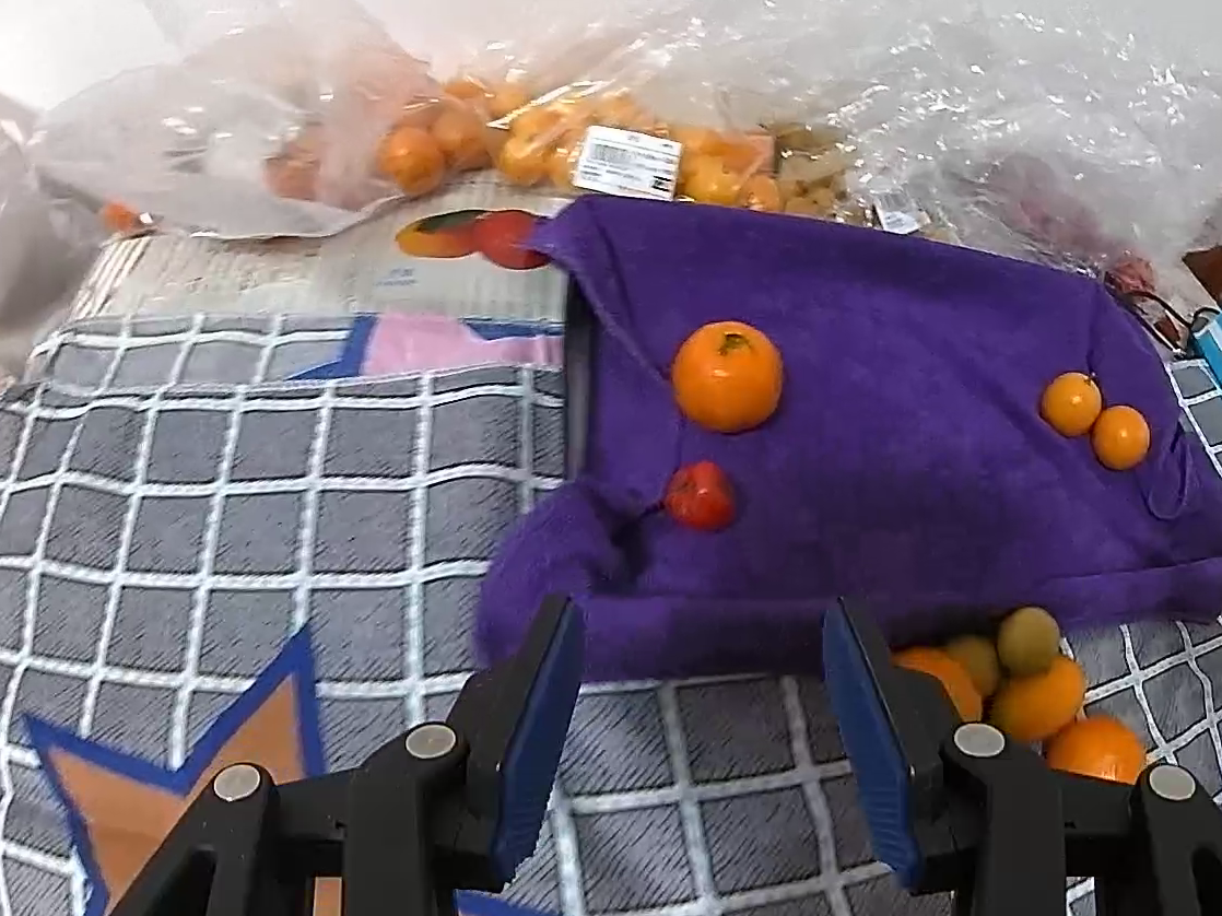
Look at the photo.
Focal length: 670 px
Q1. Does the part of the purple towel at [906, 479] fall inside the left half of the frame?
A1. no

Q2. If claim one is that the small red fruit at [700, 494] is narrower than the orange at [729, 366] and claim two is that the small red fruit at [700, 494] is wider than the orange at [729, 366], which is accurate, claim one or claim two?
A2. claim one

